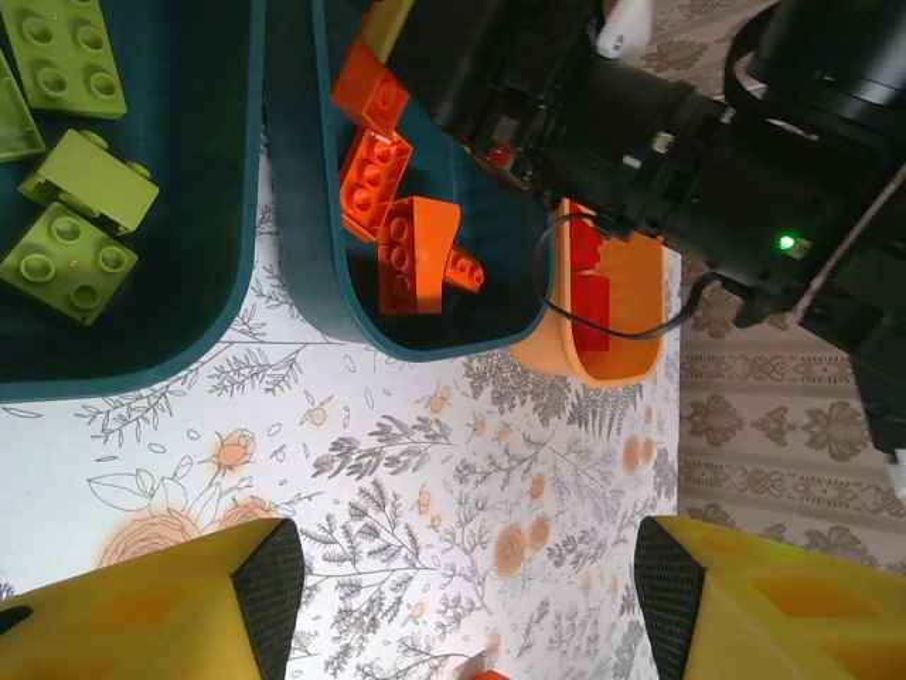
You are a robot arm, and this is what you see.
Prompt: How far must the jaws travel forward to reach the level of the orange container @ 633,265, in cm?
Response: approximately 39.3 cm

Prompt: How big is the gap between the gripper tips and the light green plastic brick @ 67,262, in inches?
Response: approximately 7.0 in

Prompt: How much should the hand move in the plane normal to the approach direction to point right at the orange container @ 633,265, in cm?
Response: right: 15.0 cm / down: 7.9 cm

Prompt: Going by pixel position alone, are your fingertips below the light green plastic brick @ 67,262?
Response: yes

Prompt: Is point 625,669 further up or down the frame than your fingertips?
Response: down

